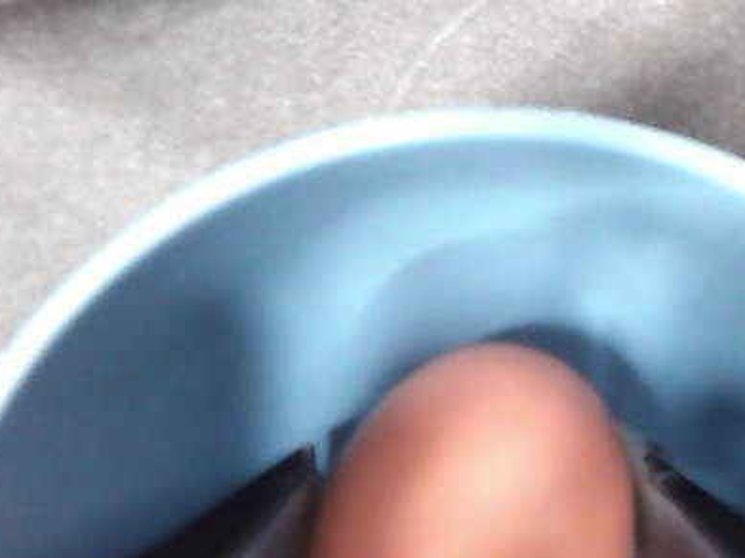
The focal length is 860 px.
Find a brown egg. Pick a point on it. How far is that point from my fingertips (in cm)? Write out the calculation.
Where the fingertips would meet: at (473, 467), depth: about 13.4 cm
Brown egg: at (473, 543), depth: about 10.1 cm
Forward = object depth - fingertip depth = 10.1 - 13.4 = -3.3 cm
Right of the fingertips: about 0.0 cm
Down from the fingertips: about 0.3 cm
Total distance = sqrt(forward^2 + right^2 + down^2) = sqrt((-3.3)^2 + 0.0^2 + 0.3^2) = 3.3 cm
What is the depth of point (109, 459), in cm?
11.0
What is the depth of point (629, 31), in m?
0.142
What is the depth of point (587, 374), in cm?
13.4
